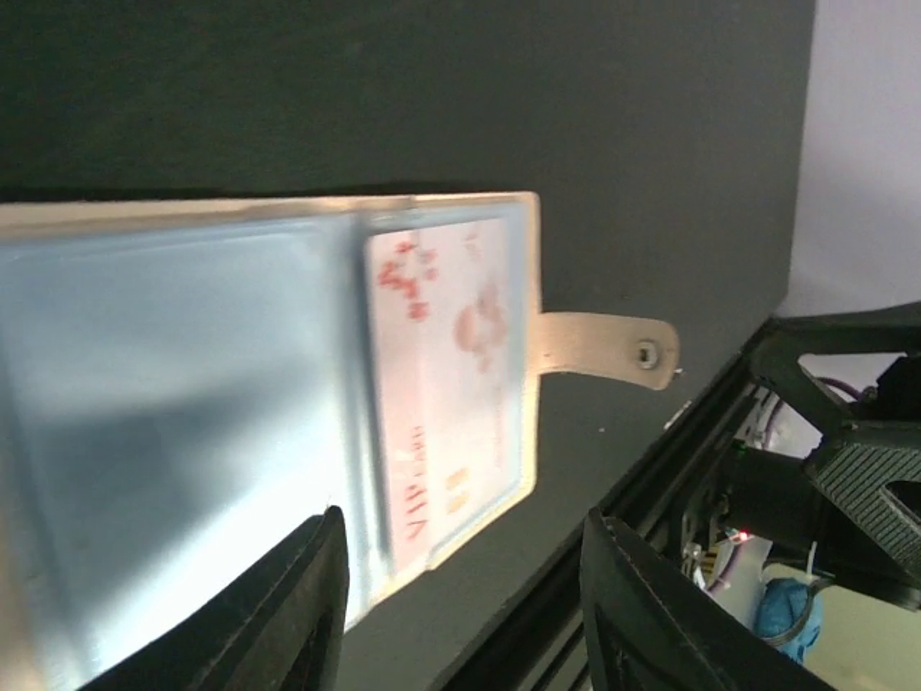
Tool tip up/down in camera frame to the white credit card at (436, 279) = up
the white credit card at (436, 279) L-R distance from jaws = left 8 mm
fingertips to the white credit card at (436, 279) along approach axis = 66 mm
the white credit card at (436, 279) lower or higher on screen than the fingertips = higher
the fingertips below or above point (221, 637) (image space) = above
